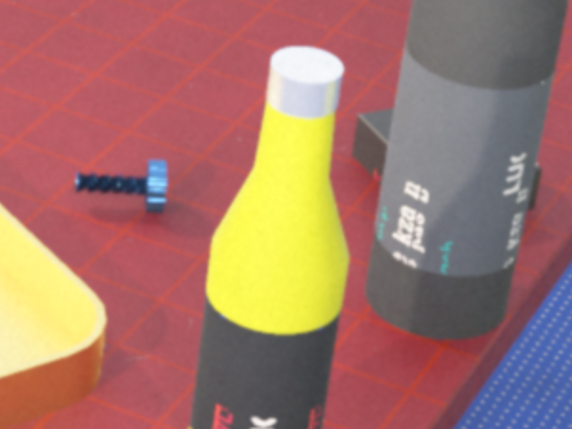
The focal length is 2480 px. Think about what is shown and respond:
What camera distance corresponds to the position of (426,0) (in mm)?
1200

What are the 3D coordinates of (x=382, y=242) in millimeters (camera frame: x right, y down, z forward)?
(50, 14, 1278)

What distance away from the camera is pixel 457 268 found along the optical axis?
1.26 metres

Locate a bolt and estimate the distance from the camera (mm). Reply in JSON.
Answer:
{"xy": [132, 185], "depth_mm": 1343}

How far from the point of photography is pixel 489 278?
50.00 inches

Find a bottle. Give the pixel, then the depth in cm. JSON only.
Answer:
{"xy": [270, 317], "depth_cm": 106.6}

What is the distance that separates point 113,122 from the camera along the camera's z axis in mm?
1429

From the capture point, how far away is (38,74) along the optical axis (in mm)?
1465

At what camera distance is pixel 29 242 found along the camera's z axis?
125.8cm

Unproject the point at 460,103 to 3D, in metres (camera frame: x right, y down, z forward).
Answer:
(0.085, -0.054, 1.210)

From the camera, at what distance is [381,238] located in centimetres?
127.9

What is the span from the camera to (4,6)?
1.53 metres
